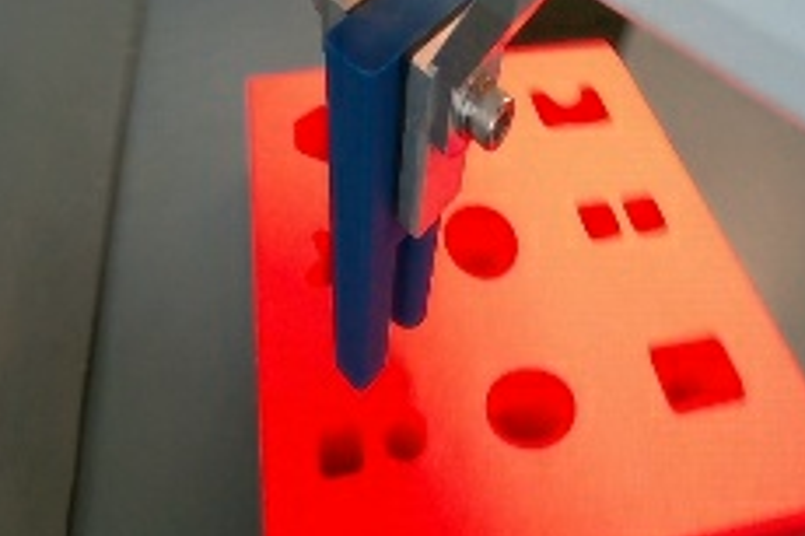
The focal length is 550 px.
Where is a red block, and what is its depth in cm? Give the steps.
Location: (593, 401)
Edge pixels: (261, 375), (773, 326)
Size in the image = sqrt((773 - 261)^2 + (375 - 326)^2) = 514 px
Real size: about 22.6 cm
Distance = focal length * real size / size in the image = 550 * 22.6 / 514 = 24.2 cm
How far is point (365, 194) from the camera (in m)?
0.13
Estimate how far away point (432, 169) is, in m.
0.13
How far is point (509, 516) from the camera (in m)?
0.20
